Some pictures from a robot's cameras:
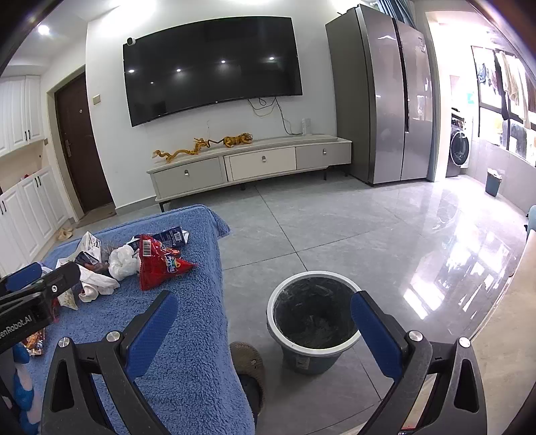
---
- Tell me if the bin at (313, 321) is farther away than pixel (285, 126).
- no
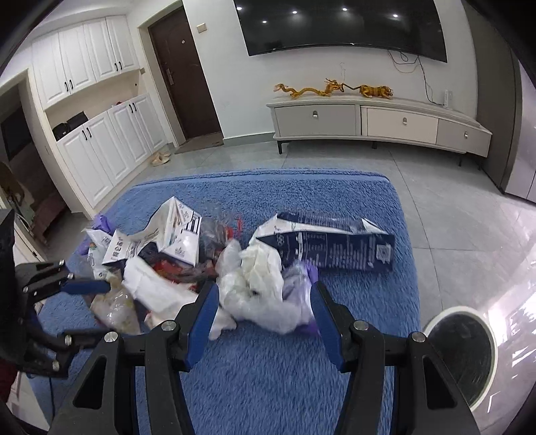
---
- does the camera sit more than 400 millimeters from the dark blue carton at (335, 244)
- no
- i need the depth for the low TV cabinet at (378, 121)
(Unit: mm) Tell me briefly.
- Approximately 1091 millimeters.
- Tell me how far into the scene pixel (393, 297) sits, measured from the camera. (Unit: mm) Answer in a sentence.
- I'd say 148 millimeters.
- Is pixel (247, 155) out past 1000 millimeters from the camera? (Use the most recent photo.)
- yes
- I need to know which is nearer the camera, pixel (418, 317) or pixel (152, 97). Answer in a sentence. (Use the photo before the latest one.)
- Pixel (418, 317) sits closer.
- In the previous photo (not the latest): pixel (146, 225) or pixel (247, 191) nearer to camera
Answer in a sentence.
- That's pixel (146, 225).
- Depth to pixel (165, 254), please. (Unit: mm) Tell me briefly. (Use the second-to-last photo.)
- About 283 millimeters from the camera.
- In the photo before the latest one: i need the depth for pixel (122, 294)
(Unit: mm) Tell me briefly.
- 270 millimeters.
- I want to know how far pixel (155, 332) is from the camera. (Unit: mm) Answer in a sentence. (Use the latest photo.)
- The depth is 70 millimeters.
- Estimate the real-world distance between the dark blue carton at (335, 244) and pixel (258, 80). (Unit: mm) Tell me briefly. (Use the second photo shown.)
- Looks like 1694 millimeters.
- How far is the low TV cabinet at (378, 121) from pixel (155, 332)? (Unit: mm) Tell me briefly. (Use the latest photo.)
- Somewhere around 1534 millimeters.
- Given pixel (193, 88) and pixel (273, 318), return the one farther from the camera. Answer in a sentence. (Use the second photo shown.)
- That's pixel (193, 88).
